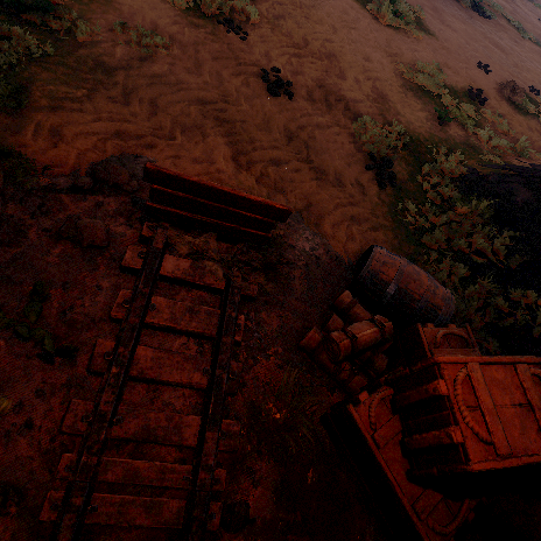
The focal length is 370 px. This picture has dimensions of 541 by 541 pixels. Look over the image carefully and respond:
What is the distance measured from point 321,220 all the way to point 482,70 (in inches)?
376

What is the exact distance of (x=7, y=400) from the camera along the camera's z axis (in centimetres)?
256

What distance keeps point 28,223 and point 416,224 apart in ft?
15.6

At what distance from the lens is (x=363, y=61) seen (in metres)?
7.72

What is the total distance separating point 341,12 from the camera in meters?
8.65

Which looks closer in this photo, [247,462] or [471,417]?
[471,417]

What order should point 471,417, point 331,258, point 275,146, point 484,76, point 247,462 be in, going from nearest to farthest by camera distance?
point 471,417 → point 247,462 → point 331,258 → point 275,146 → point 484,76

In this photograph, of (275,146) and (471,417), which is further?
(275,146)

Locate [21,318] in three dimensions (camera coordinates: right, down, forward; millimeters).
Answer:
(-1749, 321, 2778)

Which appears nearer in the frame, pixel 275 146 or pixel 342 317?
pixel 342 317

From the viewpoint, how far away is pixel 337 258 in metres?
4.37

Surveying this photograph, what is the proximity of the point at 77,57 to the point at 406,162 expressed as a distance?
5.27m

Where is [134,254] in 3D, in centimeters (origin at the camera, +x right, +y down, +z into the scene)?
(-114, -15, 322)

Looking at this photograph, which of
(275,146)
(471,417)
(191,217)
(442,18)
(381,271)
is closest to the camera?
(471,417)

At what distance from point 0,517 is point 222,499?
125cm

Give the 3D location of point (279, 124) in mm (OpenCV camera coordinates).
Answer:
(143, -2289, 5577)

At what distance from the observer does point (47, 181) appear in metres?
3.52

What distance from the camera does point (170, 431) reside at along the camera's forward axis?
108 inches

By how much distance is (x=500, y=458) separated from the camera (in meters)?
2.32

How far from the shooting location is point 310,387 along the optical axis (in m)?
3.10

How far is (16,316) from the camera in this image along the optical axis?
2800mm

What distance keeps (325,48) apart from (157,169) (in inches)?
253

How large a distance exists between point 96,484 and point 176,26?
6321 millimetres
